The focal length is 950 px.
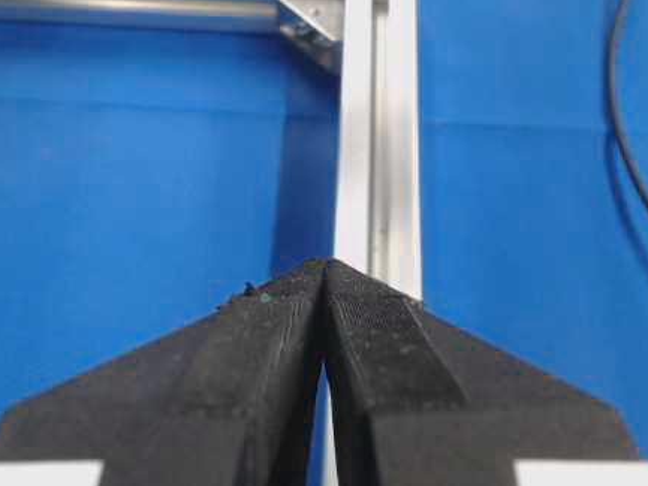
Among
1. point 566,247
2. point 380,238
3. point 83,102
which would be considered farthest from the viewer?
point 83,102

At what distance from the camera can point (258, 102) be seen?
40.7 cm

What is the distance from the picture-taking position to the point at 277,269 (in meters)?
0.35

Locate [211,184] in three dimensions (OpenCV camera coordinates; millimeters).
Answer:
(-45, -23, 378)

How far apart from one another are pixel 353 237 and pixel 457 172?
2.80 inches

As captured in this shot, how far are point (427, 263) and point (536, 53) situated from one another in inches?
5.27

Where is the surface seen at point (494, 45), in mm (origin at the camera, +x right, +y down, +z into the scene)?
(78, -90, 437)

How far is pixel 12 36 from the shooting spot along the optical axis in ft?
1.39

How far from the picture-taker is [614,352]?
34.2cm

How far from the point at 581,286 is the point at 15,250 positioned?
0.21 m

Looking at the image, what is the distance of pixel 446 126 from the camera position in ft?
1.33

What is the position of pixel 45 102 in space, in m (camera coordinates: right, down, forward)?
(-0.117, -0.059, 0.400)

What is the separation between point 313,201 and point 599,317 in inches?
4.60

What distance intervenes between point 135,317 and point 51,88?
124 mm

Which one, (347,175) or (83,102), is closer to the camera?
(347,175)

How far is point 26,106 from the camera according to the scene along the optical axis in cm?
39.8

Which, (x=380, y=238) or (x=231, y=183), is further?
(x=231, y=183)

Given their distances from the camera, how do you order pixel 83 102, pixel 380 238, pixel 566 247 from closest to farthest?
pixel 380 238 → pixel 566 247 → pixel 83 102

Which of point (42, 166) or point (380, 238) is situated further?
point (42, 166)

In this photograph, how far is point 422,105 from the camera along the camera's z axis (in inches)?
16.19

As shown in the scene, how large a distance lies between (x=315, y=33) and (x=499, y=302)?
146 mm

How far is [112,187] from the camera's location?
0.37 meters

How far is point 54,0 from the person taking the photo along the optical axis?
42.2cm
